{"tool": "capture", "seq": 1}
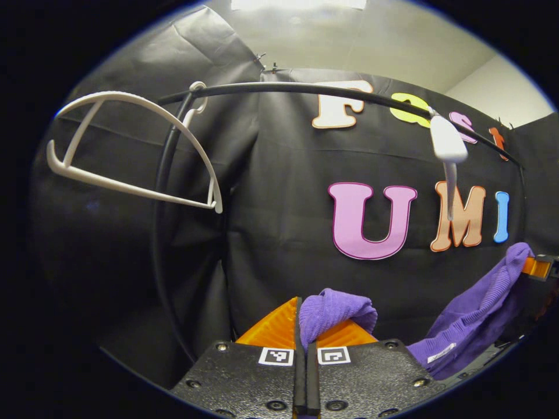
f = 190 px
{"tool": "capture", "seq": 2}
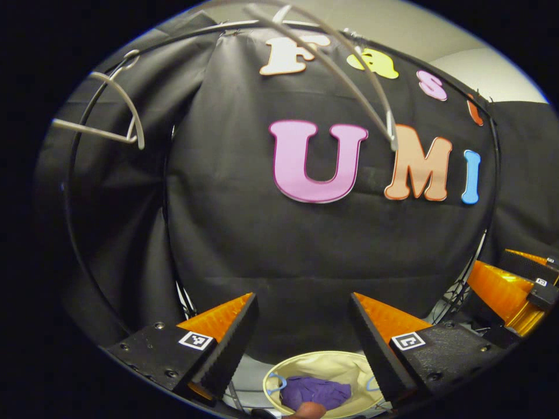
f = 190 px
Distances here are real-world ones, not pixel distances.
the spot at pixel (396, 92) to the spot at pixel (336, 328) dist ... 116 cm
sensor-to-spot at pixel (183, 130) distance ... 50 cm
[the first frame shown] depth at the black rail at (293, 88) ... 19 cm
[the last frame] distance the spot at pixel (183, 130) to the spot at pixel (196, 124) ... 5 cm
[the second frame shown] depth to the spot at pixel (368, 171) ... 53 cm
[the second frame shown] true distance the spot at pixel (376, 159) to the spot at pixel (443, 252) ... 57 cm
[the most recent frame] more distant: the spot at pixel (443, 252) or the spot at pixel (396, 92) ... the spot at pixel (443, 252)
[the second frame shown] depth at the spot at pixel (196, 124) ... 51 cm
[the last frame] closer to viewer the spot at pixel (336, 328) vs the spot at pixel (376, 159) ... the spot at pixel (376, 159)
